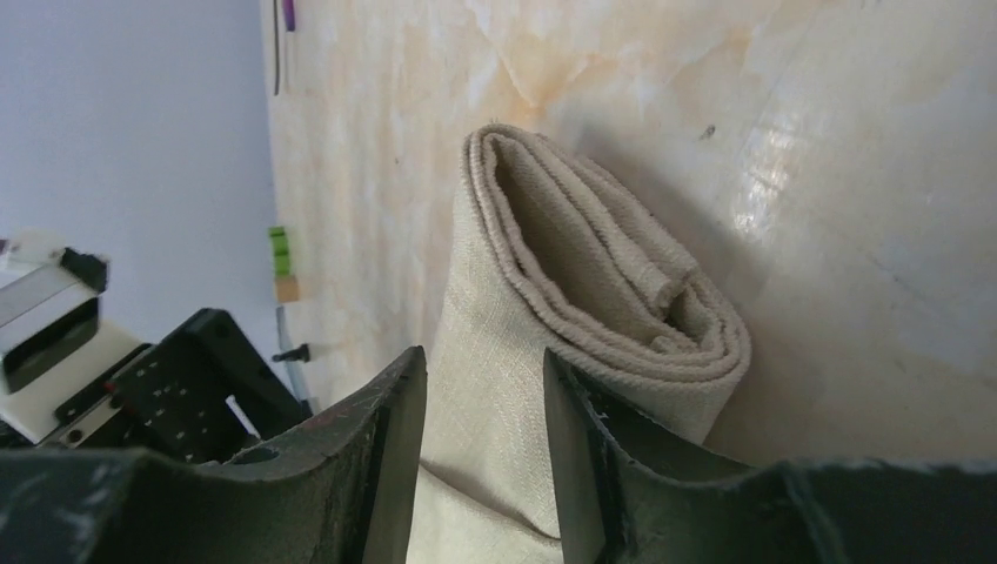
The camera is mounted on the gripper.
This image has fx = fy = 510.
How far must I translate sideways so my jaws align with the cloth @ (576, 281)?
(A) right by 23 mm
(B) left by 23 mm
A
